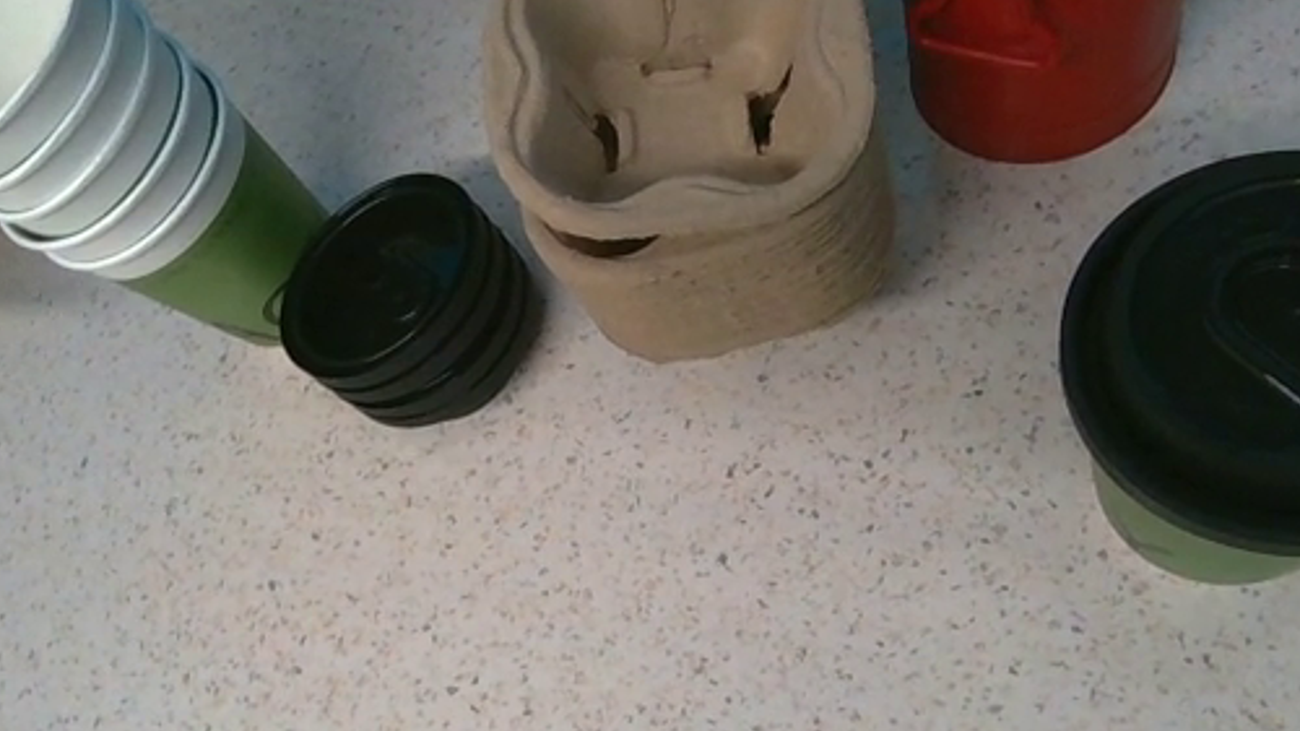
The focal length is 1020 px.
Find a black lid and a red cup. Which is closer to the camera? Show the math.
Black lid: at (1262, 318), depth ≈ 20.5 cm
Red cup: at (1043, 22), depth ≈ 29.2 cm
Compare the depths: 20.5 < 29.2
Closer to the camera: black lid
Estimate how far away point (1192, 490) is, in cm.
20.5
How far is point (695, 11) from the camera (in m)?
0.316
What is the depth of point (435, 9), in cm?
50.0
